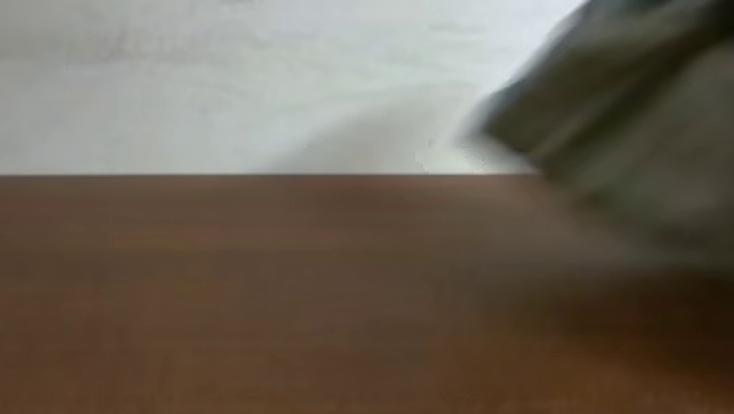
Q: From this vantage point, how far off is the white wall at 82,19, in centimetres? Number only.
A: 54.8
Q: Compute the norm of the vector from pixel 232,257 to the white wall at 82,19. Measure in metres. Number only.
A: 0.267
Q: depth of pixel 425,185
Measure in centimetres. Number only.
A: 62.4
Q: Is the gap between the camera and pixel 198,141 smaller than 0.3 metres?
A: no
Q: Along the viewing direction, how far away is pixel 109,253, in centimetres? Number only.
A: 47.5
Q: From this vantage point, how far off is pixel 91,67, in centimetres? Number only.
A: 56.6
